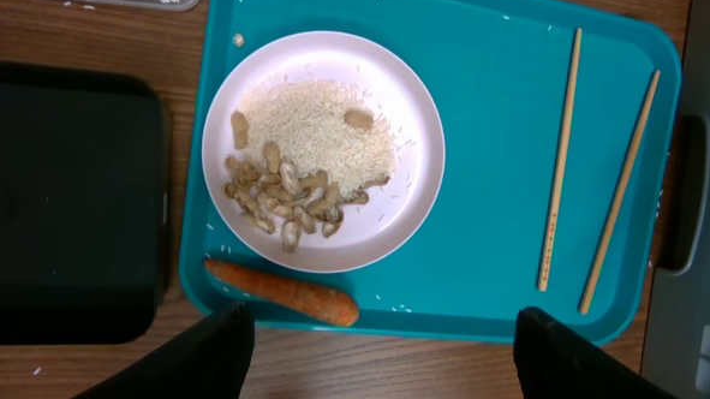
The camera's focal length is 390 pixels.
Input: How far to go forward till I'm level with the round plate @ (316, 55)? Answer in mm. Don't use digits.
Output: two hundred forty-five millimetres
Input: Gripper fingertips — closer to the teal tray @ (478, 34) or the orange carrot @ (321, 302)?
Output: the orange carrot
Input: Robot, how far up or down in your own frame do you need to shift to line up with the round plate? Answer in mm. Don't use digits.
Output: up twenty-eight millimetres
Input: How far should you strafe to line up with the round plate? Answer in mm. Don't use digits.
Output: left fifty-four millimetres
